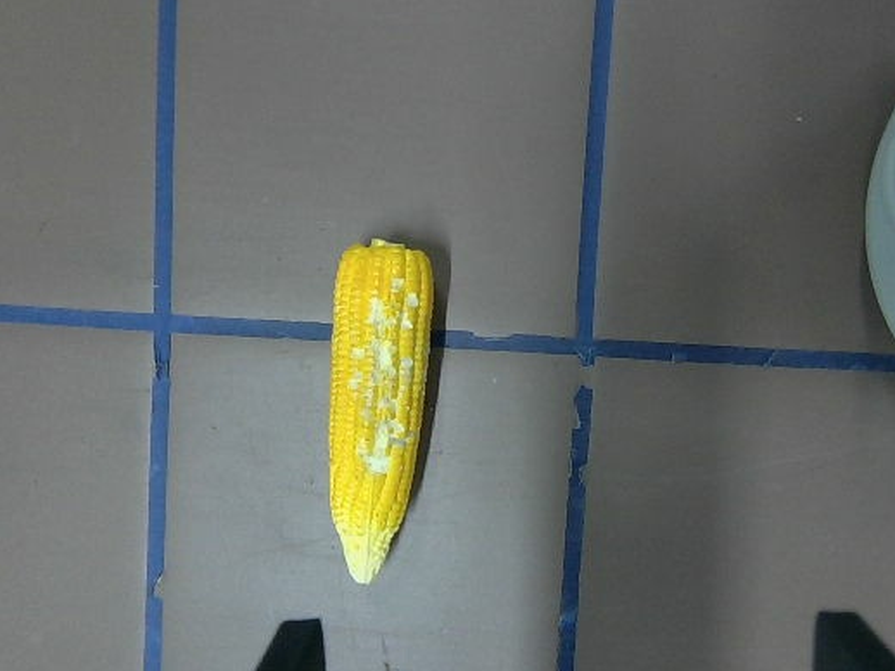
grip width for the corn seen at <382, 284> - 4.7 centimetres
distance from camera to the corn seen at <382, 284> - 40.0 centimetres
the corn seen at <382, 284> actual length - 18.3 centimetres
